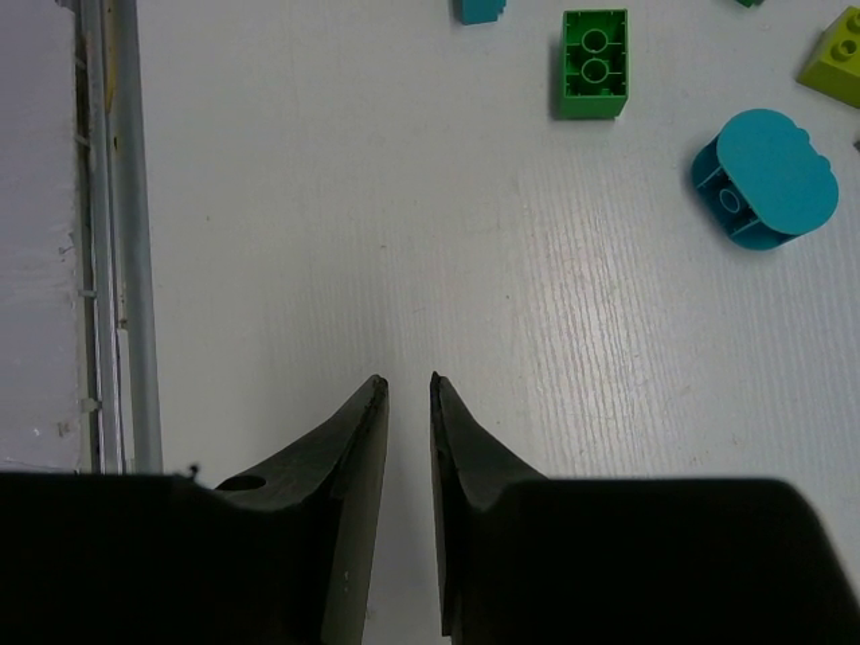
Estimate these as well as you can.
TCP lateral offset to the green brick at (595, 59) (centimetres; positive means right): 8.8
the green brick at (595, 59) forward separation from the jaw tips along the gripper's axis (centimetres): 19.0
